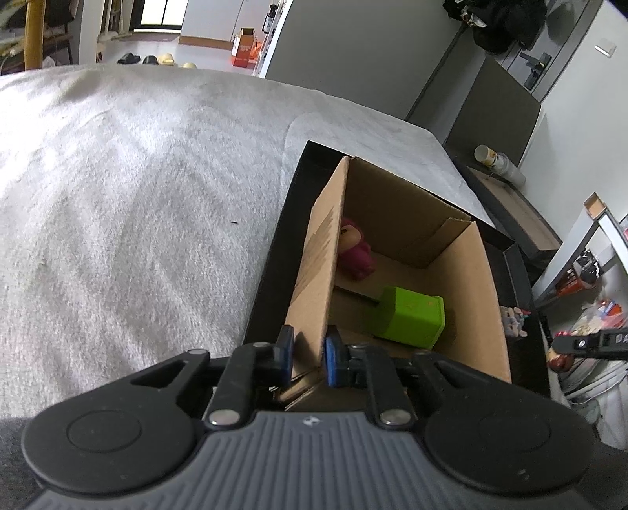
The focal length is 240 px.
Find a green block and give the pixel.
x=408, y=316
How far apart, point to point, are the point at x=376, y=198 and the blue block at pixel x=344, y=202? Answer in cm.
Can't see any blue block.
between the point at x=233, y=377 and the point at x=397, y=191 which is further from camera
The point at x=397, y=191.
